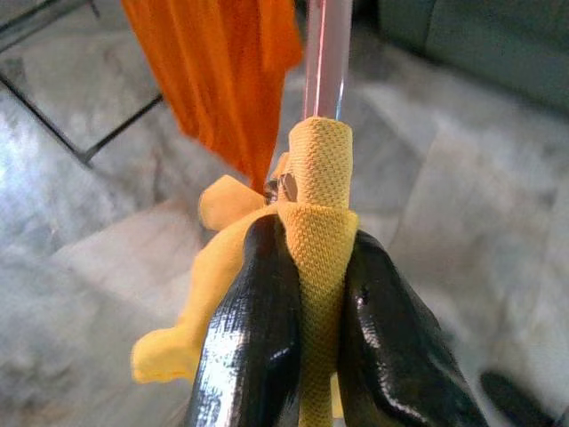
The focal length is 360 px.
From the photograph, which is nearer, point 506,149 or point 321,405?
point 321,405

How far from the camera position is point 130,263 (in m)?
0.832

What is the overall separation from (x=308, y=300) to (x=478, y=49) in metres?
1.111

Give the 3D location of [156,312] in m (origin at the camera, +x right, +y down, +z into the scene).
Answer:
(-0.283, 0.215, 0.773)

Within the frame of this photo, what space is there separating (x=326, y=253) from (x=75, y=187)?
1.044m

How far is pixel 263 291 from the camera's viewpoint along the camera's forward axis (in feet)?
0.203

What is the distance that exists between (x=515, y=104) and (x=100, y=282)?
47.04 inches

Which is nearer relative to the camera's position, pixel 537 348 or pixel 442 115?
pixel 537 348

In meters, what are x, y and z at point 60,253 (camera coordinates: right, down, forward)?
(-0.541, 0.096, 0.852)

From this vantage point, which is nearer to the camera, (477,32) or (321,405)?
(321,405)

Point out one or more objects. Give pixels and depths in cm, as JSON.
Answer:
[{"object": "yellow cloth", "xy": [320, 151], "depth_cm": 7.5}]

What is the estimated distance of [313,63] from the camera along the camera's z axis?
0.090m

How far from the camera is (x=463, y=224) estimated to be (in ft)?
2.813

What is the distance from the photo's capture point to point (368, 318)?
0.198ft

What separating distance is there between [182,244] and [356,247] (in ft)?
2.697

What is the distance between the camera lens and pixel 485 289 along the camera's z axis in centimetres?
78.3

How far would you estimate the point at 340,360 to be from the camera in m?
0.070

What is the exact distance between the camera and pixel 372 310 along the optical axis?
61 mm
